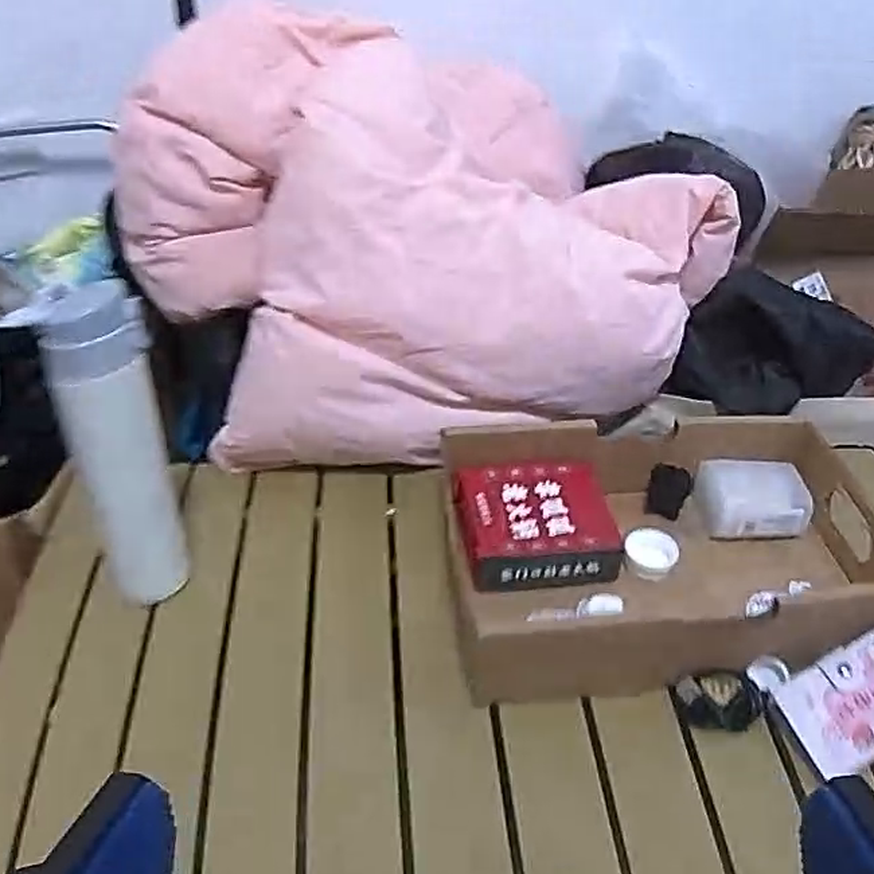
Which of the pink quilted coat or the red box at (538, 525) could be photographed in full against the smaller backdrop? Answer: The red box
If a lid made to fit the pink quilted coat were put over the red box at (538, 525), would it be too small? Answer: No
